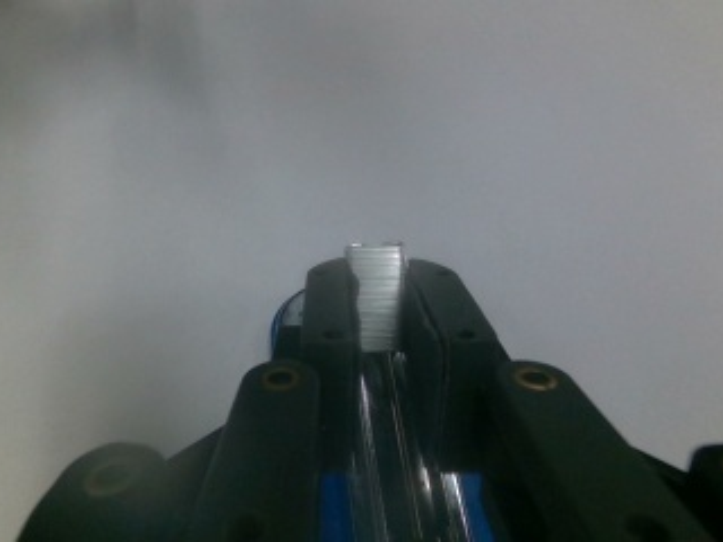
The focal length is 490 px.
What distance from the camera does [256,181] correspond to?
184mm

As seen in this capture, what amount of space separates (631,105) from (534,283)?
0.348 feet

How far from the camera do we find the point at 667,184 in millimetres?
194

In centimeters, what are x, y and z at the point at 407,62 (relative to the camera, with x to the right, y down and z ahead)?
(2.1, -9.5, 22.4)

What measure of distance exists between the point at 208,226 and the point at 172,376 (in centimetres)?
5.5

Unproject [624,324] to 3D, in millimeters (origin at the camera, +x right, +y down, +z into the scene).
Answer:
(84, 17, 162)

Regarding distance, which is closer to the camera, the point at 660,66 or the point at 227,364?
the point at 227,364

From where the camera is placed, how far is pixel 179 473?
61mm

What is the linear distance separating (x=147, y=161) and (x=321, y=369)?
5.78 inches

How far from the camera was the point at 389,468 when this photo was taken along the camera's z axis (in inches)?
3.41

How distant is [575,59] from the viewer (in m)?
0.230

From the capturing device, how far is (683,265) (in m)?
0.175

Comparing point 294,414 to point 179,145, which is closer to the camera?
point 294,414

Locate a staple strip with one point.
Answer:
(376, 292)

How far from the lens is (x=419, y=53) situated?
0.747 feet

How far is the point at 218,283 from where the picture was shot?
0.161m

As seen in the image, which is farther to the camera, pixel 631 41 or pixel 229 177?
pixel 631 41

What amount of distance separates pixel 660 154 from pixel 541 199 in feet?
0.189
